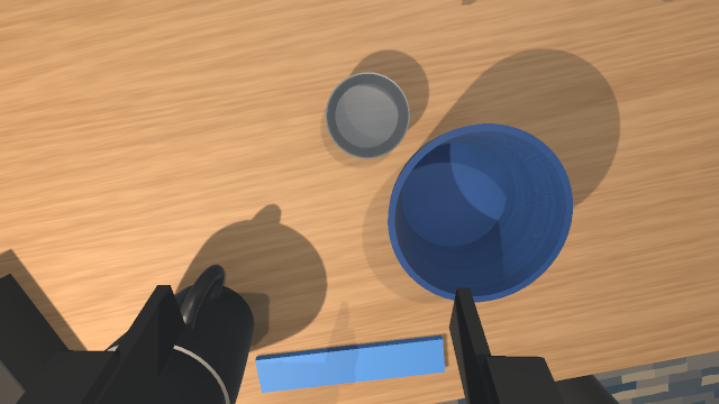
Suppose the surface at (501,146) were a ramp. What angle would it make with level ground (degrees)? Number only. 78
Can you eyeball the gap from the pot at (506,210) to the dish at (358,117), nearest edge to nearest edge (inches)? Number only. 0.5
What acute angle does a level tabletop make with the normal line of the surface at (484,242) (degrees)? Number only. 14
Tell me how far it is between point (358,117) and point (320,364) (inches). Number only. 8.5
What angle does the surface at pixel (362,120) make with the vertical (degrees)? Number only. 90
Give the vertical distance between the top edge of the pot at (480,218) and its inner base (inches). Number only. 2.4
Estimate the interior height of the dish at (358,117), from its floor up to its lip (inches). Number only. 0.7
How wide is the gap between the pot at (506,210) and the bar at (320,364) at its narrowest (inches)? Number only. 3.2
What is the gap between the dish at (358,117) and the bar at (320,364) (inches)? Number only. 6.6
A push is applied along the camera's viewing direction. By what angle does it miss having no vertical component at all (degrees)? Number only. 76
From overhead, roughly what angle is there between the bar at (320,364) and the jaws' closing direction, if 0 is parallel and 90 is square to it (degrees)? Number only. 7
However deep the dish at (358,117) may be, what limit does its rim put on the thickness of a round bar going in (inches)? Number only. 2.3
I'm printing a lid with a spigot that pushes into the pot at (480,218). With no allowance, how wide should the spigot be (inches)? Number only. 4.3
